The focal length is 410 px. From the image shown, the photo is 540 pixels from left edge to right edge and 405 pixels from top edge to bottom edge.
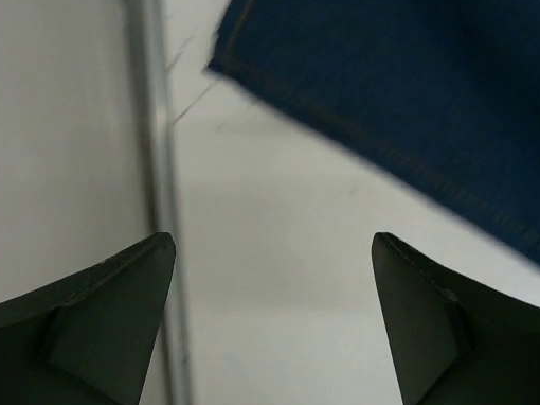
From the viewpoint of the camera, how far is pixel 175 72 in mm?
285

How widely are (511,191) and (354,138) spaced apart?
3.69 inches

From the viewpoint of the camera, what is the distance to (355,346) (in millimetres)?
272

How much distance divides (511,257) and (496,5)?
0.139 m

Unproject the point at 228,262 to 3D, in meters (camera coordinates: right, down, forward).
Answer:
(-0.029, 0.042, 0.294)

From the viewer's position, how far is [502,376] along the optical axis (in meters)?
0.060

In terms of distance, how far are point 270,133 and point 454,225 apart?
12.7 centimetres

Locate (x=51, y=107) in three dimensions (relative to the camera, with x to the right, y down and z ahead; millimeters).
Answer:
(-146, -63, 278)

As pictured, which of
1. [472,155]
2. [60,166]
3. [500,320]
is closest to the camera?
[500,320]

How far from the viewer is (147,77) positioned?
11.90 inches

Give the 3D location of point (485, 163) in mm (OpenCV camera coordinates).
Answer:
(122, -22, 228)

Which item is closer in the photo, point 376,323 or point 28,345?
point 28,345

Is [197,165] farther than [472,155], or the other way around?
[197,165]

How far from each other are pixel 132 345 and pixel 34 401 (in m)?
0.043

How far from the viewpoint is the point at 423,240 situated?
247 mm

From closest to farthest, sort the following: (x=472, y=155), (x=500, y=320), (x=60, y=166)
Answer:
(x=500, y=320), (x=472, y=155), (x=60, y=166)

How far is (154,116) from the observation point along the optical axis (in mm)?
302

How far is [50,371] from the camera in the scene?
2.98 inches

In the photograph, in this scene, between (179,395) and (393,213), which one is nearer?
(393,213)

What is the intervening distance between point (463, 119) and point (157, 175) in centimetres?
21.1

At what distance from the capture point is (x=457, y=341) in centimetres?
7.5

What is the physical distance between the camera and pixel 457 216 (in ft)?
0.782

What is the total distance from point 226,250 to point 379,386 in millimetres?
137
